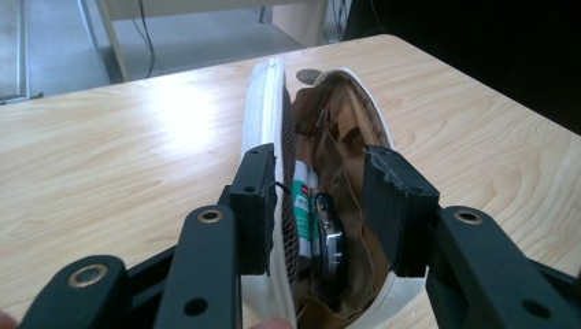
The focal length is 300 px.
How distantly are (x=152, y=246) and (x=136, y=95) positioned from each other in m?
0.219

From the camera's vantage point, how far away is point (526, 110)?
0.427 meters

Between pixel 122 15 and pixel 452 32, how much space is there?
4.456 ft

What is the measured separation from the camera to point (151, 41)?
1.826 m

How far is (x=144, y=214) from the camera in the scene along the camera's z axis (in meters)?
0.248

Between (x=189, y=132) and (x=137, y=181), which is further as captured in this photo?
(x=189, y=132)

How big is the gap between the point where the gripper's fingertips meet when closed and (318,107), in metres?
0.187

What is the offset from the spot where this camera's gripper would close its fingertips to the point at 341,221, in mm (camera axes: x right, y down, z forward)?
(26, 38, 99)

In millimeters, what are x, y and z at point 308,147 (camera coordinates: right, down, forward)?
(18, -17, 300)

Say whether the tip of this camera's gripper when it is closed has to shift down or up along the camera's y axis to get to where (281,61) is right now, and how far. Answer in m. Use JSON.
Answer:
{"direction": "up", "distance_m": 0.083}

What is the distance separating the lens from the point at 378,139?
18.6cm

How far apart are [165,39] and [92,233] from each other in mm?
1968

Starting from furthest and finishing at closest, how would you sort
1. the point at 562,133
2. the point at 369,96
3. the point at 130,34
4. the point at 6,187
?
the point at 130,34 → the point at 562,133 → the point at 6,187 → the point at 369,96

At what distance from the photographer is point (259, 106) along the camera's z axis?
7.47 inches

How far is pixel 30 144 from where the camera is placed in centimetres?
29.1

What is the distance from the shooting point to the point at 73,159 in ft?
0.926

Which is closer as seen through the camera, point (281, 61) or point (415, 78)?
point (281, 61)

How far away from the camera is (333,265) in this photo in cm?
19.1

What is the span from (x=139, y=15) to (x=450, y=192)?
1.492 metres

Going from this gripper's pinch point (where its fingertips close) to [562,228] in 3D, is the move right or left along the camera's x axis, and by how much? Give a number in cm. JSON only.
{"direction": "right", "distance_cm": 24.7}

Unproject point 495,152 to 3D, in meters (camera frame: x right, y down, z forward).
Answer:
(0.243, -0.014, 0.351)

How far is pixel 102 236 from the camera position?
230mm

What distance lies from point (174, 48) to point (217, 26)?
0.431 metres

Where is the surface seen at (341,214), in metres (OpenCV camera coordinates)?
(0.037, 0.036, 0.213)

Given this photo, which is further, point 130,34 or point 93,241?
point 130,34

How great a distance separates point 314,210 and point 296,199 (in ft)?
0.057

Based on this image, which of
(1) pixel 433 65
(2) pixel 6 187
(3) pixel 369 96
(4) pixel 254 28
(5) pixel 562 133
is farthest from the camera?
(4) pixel 254 28
